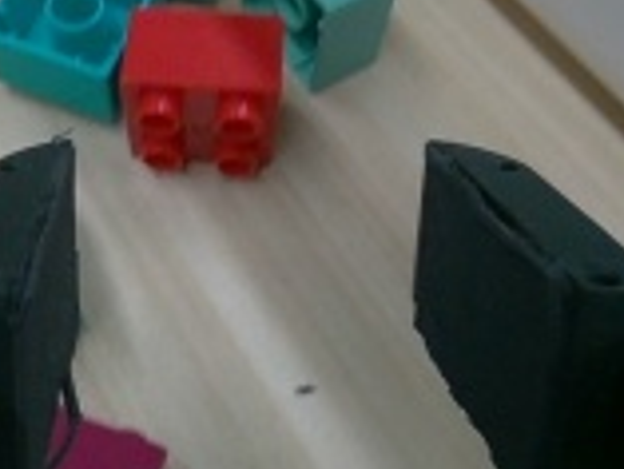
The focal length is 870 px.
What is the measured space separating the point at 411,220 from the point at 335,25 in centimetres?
4.5

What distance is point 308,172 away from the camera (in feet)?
0.639

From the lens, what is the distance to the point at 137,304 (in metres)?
0.178

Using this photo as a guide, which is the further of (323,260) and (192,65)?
(323,260)

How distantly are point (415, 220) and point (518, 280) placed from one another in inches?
4.35

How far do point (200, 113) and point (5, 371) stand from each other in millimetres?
109

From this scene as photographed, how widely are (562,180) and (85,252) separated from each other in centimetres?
10.6

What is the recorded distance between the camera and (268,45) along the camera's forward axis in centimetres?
17.0

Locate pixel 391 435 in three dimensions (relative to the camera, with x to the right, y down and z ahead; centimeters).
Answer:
(1.4, 3.8, 17.4)

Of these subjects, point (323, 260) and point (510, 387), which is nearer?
point (510, 387)

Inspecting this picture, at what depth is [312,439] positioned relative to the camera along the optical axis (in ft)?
0.563

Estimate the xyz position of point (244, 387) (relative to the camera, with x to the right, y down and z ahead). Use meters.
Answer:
(-0.014, 0.030, 0.174)

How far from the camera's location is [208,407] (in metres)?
0.172

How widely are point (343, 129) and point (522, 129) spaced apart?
41mm

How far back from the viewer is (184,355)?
17.5cm

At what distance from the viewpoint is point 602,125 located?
208mm

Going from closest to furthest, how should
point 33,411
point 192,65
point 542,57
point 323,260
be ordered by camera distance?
point 33,411 < point 192,65 < point 323,260 < point 542,57

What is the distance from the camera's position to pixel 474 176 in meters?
0.095

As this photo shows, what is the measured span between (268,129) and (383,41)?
0.050 metres

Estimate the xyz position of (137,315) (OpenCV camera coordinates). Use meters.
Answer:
(-0.036, 0.017, 0.177)

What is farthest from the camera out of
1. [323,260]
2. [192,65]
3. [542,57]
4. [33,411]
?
[542,57]

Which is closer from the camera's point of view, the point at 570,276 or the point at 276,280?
the point at 570,276

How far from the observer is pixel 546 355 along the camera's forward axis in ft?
0.261
